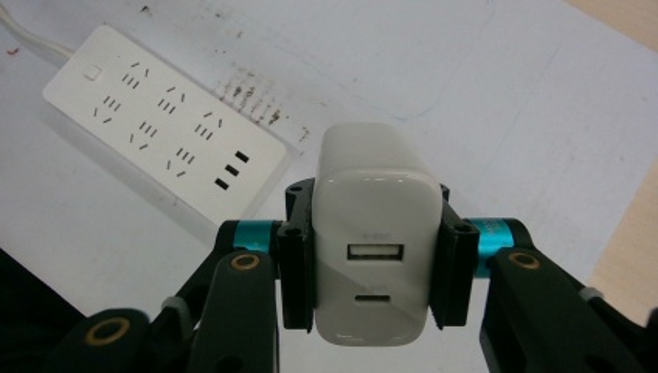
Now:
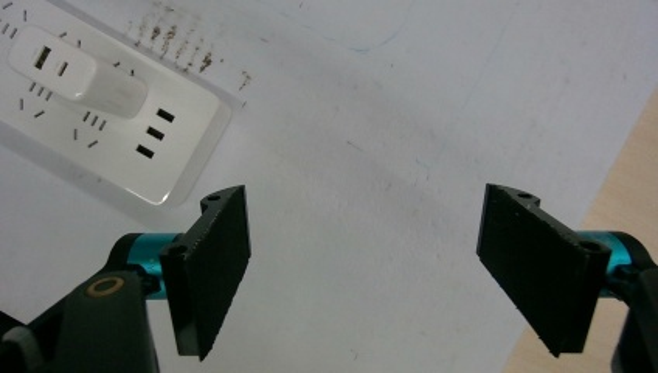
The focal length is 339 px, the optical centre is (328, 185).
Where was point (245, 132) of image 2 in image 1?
[300, 176]
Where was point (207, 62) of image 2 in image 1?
[275, 118]
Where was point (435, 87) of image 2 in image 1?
[461, 154]
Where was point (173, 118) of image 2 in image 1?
[247, 160]
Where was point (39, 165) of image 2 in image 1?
[129, 187]
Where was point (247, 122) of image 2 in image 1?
[303, 167]
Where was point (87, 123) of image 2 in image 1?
[179, 157]
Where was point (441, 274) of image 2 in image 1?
hidden
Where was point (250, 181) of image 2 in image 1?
hidden
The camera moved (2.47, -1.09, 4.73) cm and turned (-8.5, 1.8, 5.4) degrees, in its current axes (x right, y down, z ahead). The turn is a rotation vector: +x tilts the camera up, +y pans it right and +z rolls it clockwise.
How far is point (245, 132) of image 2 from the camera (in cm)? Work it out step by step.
In image 1: (300, 176)
Lens distortion: small
With the camera's turn undone = (300, 176) rotated by (8.5, -1.8, -5.4) degrees = (286, 128)
Disparity in x = 286 - 245 = 41 px
Pixels from centre = 286 - 328 = -42 px
Depth = (focal length * move right - pixels from centre * move ahead) / disparity = (339 * 2.47 - (-42) * 4.73) / 41 = (837.33 - (-198.66)) / 41 = 1035.99 / 41 = 25.3 cm
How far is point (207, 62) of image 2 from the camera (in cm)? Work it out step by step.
In image 1: (275, 118)
Lens distortion: small
With the camera's turn undone = (275, 118) rotated by (8.5, -1.8, -5.4) degrees = (253, 69)
Disparity in x = 253 - 207 = 46 px
Pixels from centre = 253 - 328 = -75 px
Depth = (focal length * move right - pixels from centre * move ahead) / disparity = (339 * 2.47 - (-75) * 4.73) / 46 = (837.33 - (-354.75)) / 46 = 1192.08 / 46 = 25.9 cm
